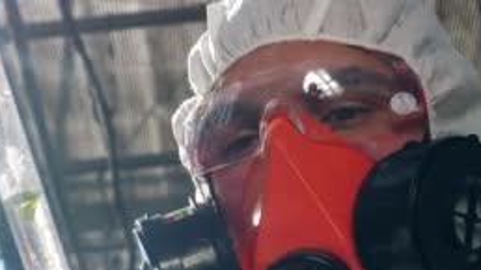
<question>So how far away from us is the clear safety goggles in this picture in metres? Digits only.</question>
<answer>0.899</answer>
